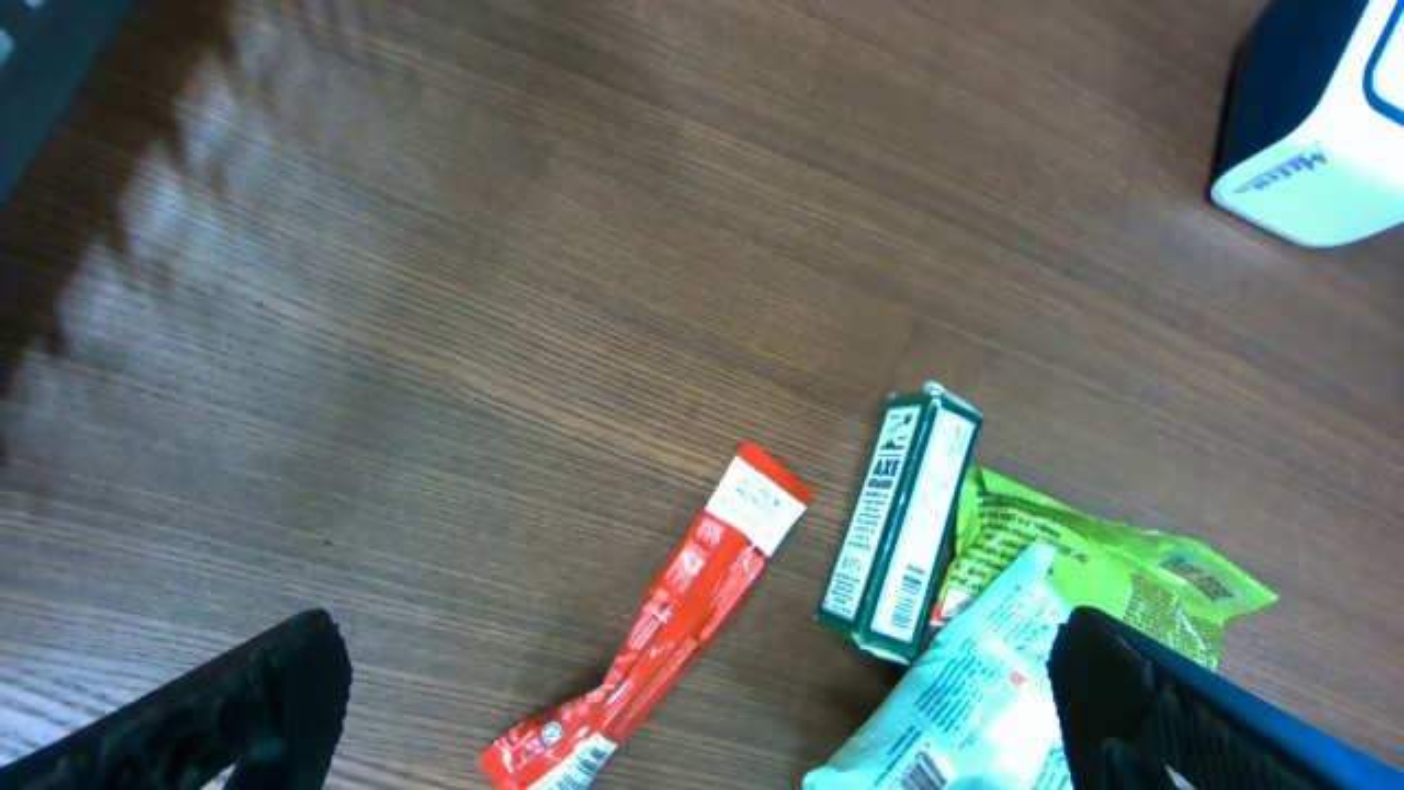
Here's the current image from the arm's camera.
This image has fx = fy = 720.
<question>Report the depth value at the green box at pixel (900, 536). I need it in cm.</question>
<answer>Maybe 25.2 cm.</answer>
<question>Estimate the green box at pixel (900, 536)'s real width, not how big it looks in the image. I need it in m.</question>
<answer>Roughly 0.037 m.</answer>
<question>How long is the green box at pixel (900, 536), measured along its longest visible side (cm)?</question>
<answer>I'd say 9.7 cm.</answer>
